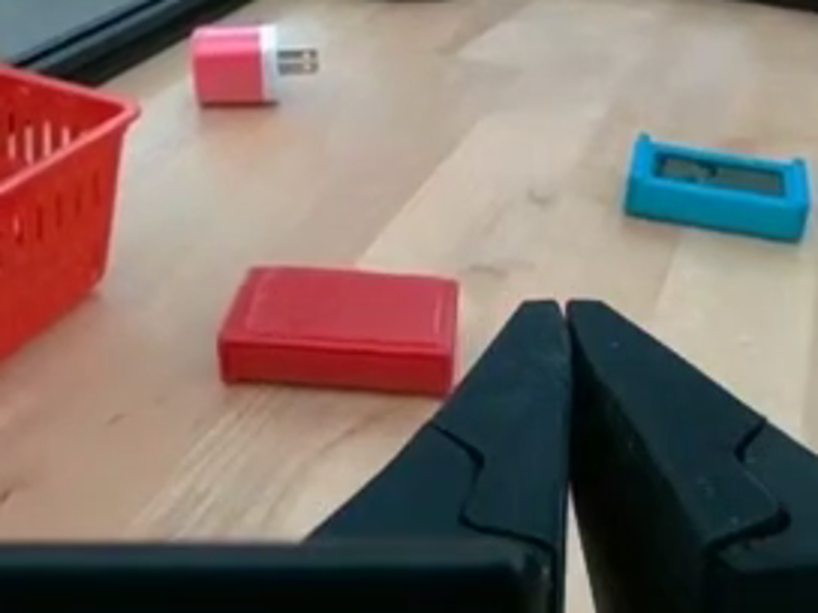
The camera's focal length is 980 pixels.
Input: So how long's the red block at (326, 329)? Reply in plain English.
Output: The estimate for the length of the red block at (326, 329) is 6.0 centimetres.
